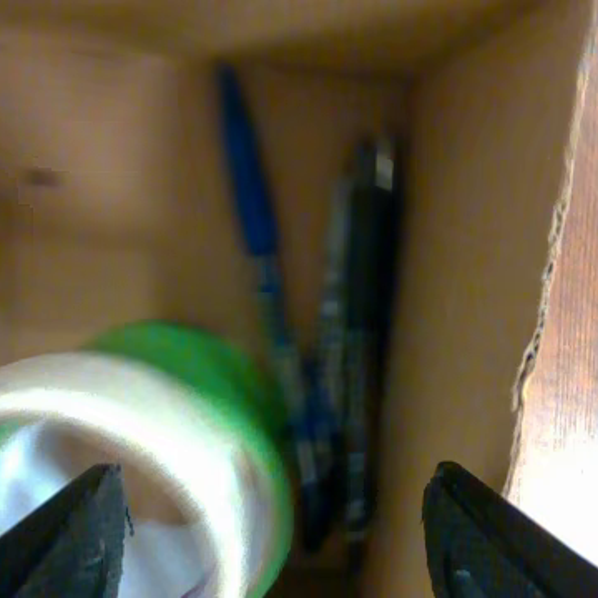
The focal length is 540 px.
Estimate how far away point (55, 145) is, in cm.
17.2
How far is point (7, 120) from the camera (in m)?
0.17
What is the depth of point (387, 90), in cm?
16.7
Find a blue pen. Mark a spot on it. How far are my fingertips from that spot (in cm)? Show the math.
Where the fingertips would meet: at (279, 491), depth ≈ 9.5 cm
Blue pen: at (238, 130), depth ≈ 16.9 cm
Forward = object depth - fingertip depth = 16.9 - 9.5 = 7.4 cm
Right of the fingertips ≈ -1.4 cm
Down from the fingertips ≈ -8.7 cm
Total distance = √(forward² + right² + down²) = √(7.4² + (-1.4)² + (-8.7)²) = 11.5 cm
